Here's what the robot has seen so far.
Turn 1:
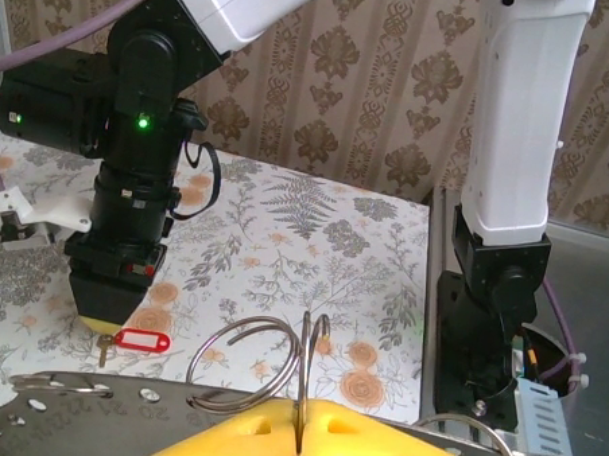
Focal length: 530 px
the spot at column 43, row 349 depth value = 43 cm
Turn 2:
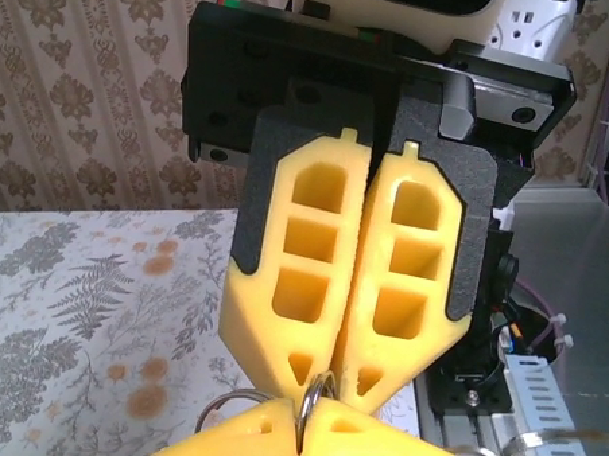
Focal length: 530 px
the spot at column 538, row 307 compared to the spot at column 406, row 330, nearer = The spot at column 406, row 330
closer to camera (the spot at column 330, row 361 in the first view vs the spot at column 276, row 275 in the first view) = The spot at column 330, row 361 in the first view
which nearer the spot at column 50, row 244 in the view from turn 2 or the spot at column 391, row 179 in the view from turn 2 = The spot at column 391, row 179 in the view from turn 2
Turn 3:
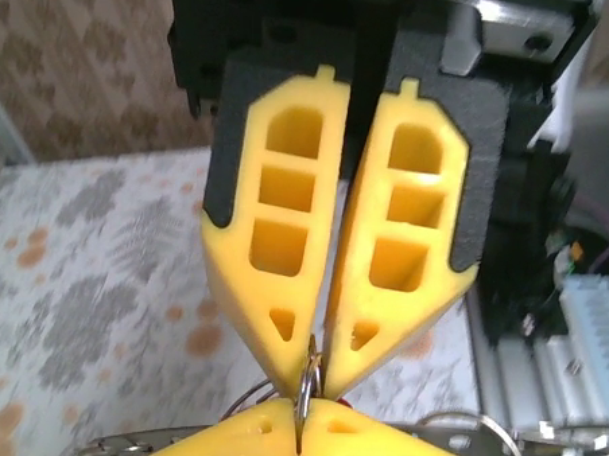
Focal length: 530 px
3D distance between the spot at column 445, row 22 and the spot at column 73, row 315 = 57 cm
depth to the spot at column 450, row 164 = 11 cm
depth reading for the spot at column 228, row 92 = 11 cm
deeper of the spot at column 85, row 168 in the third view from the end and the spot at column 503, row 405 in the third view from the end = The spot at column 85, row 168 in the third view from the end
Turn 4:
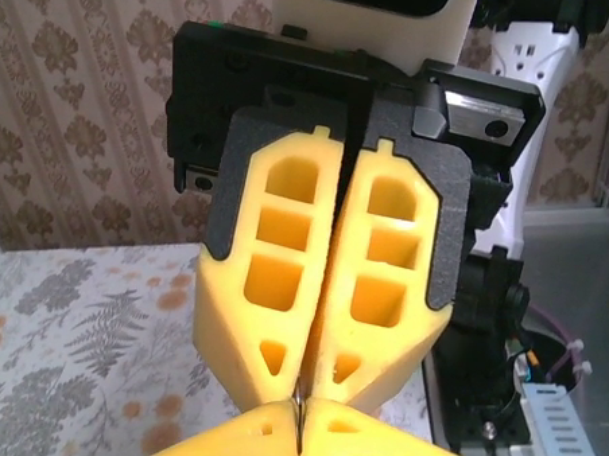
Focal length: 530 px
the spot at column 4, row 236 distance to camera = 91 cm
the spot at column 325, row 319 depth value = 10 cm
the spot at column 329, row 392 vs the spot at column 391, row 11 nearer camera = The spot at column 329, row 392
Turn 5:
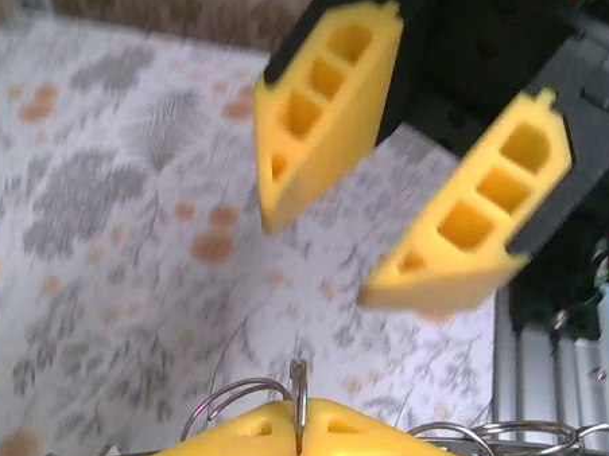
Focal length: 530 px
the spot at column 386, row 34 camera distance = 14 cm
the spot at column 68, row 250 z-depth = 47 cm
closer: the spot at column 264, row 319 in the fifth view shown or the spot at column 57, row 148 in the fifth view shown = The spot at column 264, row 319 in the fifth view shown
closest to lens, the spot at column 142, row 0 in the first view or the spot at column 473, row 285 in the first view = The spot at column 142, row 0 in the first view
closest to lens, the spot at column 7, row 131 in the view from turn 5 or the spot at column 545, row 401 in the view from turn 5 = The spot at column 545, row 401 in the view from turn 5
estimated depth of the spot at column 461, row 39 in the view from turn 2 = 14 cm
